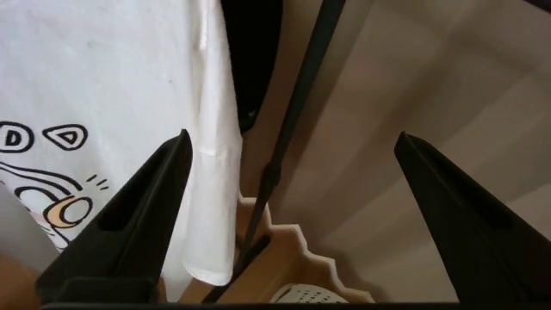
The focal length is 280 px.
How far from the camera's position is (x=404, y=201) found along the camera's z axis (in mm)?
686

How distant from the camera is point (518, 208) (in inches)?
19.50

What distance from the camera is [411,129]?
566 mm

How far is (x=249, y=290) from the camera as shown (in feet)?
3.44

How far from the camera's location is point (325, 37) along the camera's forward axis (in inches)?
10.07

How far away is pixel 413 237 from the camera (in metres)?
0.72
